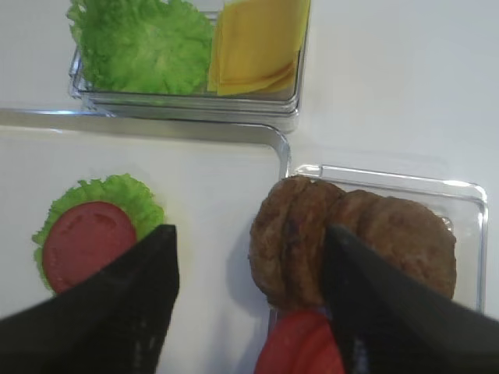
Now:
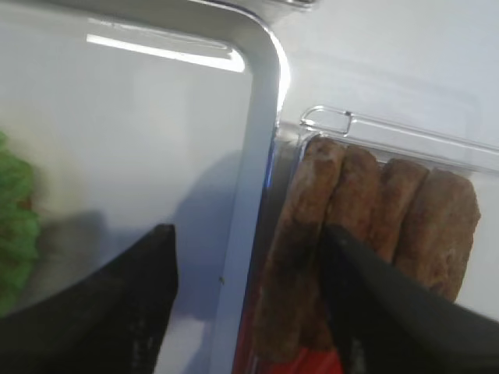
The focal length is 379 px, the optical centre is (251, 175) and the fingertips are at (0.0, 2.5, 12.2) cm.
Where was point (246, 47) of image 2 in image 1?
[274, 145]
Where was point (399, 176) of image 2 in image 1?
[352, 197]
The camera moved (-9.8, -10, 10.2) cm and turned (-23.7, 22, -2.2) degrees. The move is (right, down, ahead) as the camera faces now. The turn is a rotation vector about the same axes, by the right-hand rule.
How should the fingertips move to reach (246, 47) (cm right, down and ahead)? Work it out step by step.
In image 1: (274, 145)
Lens distortion: small
Without the rotation = (274, 145) rotated by (23.7, -22, 2.2) degrees = (119, -40)
Parallax in x = 119 - 246 = -127 px
Pixels from centre = 119 - 251 = -132 px
Depth = (focal length * move right - pixels from centre * move ahead) / parallax = (379 * (-9.8) - (-132) * 10.2) / (-127) = (-3714.2 - (-1346.4)) / (-127) = -2367.8 / (-127) = 18.6 cm
Right of the camera = (x - centre x) * depth / focal length = (246 - 251) * 18.6 / 379 = -0.2 cm
Down from the camera = (y - centre y) * depth / focal length = (47 - 175) * 18.6 / 379 = -6.3 cm
Offset = (right, down, depth) - fingertips = (-0.2, -6.3, 18.6) - (0.0, 2.5, 12.2) = (-0.2, -8.8, 6.4) cm
Is that point where the fingertips would close? no
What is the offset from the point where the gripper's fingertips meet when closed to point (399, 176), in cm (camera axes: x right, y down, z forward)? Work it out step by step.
In image 1: (352, 197)
Lens distortion: small
Without the rotation = (352, 197) rotated by (23.7, -22, 2.2) degrees = (206, 35)
Parallax in x = 206 - 399 = -193 px
Pixels from centre = 206 - 251 = -45 px
Depth = (focal length * move right - pixels from centre * move ahead) / parallax = (379 * (-9.8) - (-45) * 10.2) / (-193) = (-3714.2 - (-459)) / (-193) = -3255.2 / (-193) = 16.9 cm
Right of the camera = (x - centre x) * depth / focal length = (399 - 251) * 16.9 / 379 = 6.6 cm
Down from the camera = (y - centre y) * depth / focal length = (176 - 175) * 16.9 / 379 = 0.0 cm
Offset = (right, down, depth) - fingertips = (6.6, 0.0, 16.9) - (0.0, 2.5, 12.2) = (6.6, -2.5, 4.7) cm
Is that point where the fingertips would close? no
